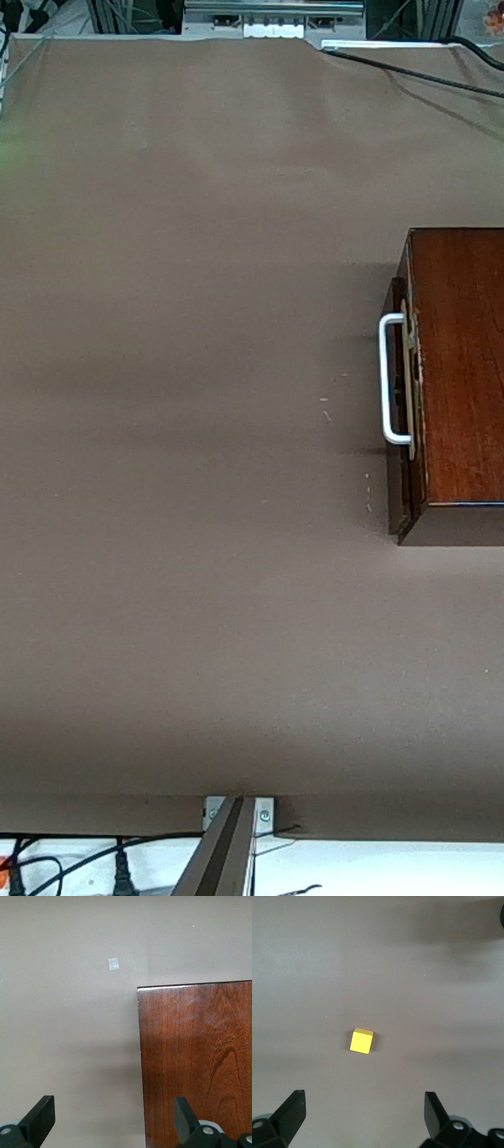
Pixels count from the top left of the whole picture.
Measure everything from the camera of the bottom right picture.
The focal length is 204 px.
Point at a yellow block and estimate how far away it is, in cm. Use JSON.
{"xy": [360, 1041], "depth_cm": 51.4}
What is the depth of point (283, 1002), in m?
0.547
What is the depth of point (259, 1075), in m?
0.587
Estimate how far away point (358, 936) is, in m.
0.512
